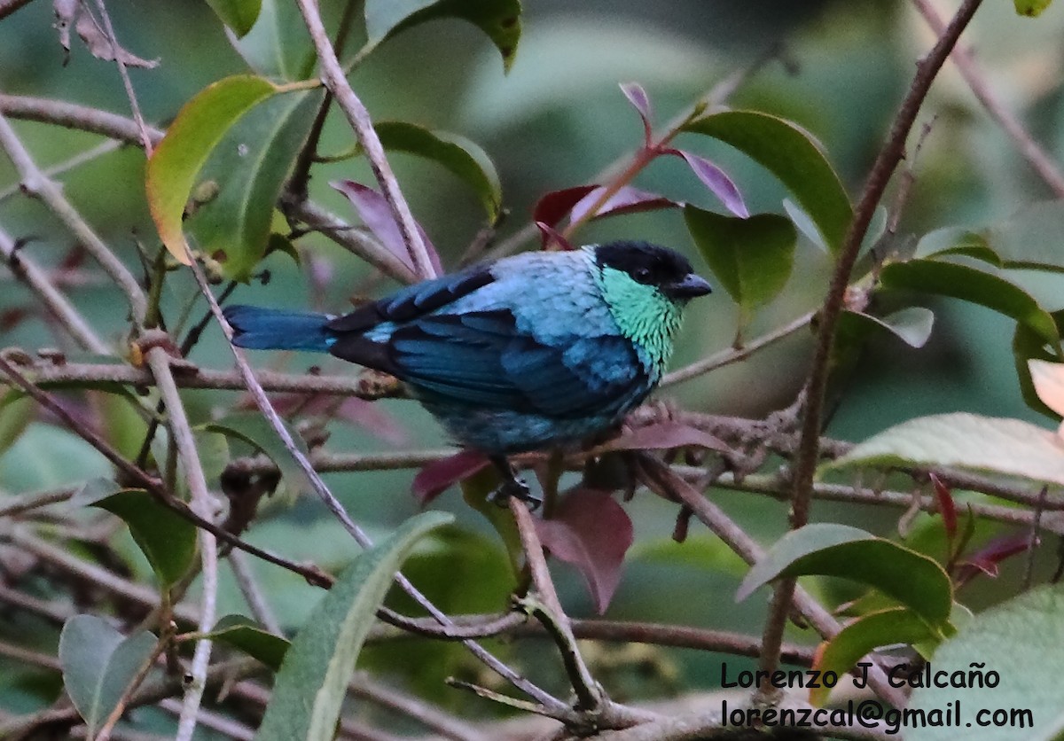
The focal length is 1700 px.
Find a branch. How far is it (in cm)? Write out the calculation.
Location: (344, 516)
Edge pixels: (190, 266), (557, 713)
Span in pixels = sqrt((557 - 190)**2 + (713 - 266)**2) = 578 px
Physical span ~ 13.0 cm
Distance from the camera = focal length * physical span / span in pixels = 1700 * 13.0 / 578 = 38.2 cm
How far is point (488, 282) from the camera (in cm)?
53.9
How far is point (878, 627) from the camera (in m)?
0.368
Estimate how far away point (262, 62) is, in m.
0.476
